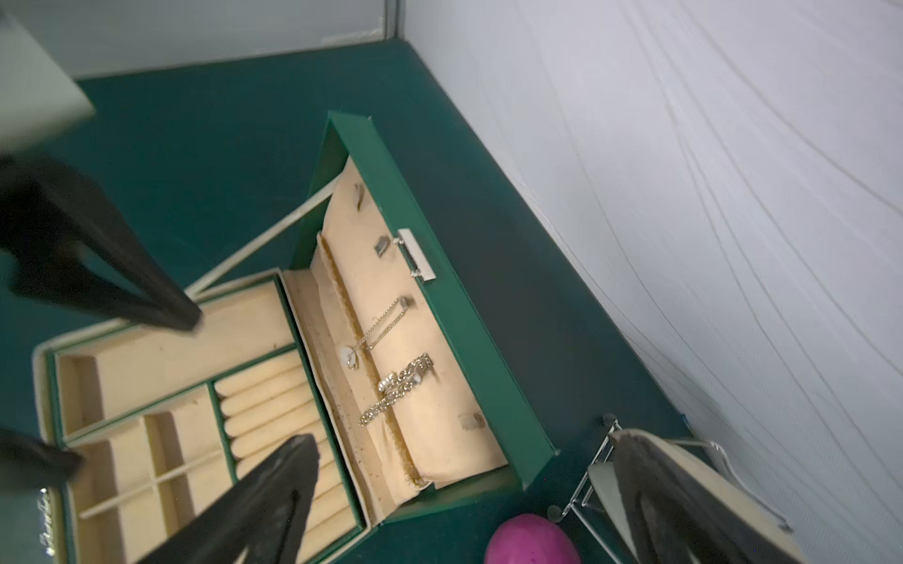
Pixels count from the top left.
horizontal and vertical end effector correction for the magenta ball - Right: 6 centimetres; down: 22 centimetres
